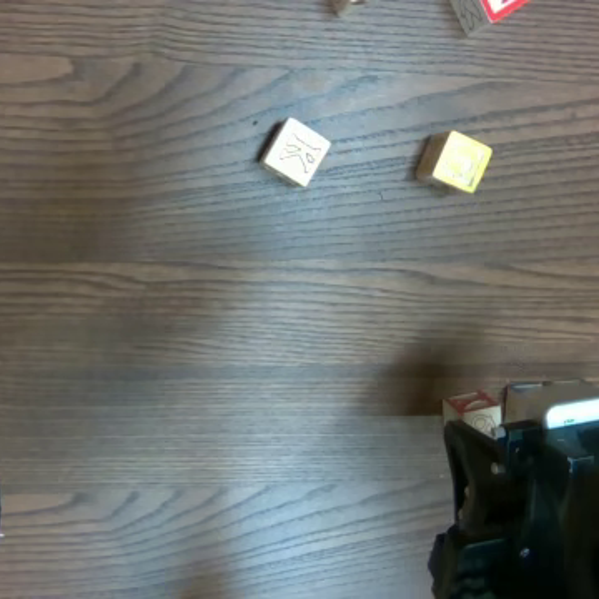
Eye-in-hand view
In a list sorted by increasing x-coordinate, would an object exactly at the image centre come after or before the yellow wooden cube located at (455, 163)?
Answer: before
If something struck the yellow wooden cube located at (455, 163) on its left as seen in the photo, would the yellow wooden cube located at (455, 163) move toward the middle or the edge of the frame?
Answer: the edge
